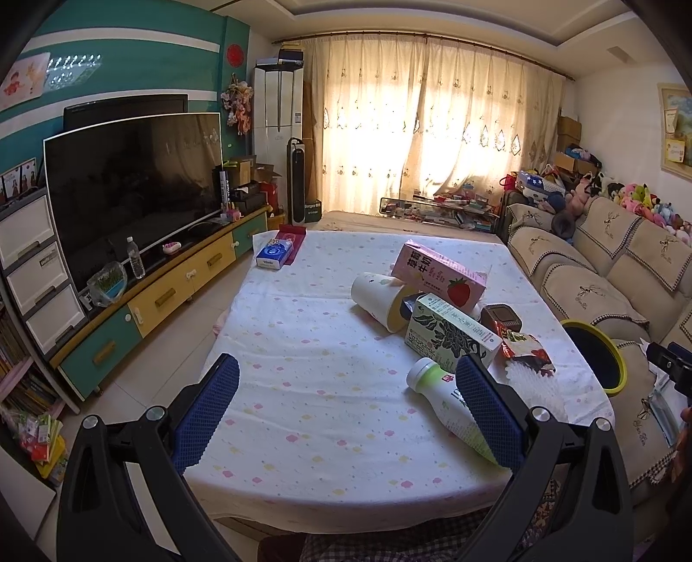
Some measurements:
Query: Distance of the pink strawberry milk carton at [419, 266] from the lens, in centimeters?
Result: The camera is 33.7 centimeters from the pink strawberry milk carton at [419, 266].
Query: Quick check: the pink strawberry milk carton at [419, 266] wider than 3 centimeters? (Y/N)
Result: Y
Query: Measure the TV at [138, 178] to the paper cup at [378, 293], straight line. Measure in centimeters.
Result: Roughly 165.3 centimeters in a straight line.
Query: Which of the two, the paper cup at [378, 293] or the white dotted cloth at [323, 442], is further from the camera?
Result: The paper cup, I'd say.
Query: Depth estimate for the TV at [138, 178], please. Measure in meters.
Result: Depth: 1.155 meters.
